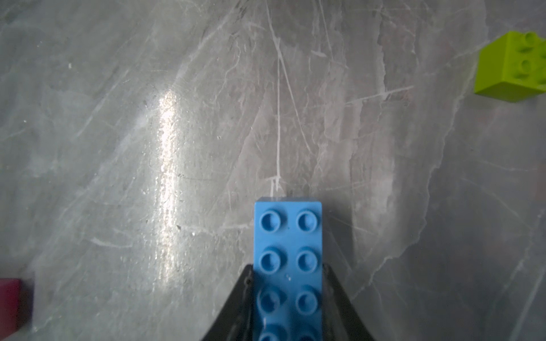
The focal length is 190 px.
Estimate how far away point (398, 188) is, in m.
0.135
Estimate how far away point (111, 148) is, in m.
0.129
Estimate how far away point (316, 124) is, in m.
0.135
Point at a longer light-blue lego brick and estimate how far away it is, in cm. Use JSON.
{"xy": [287, 218], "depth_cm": 8.5}
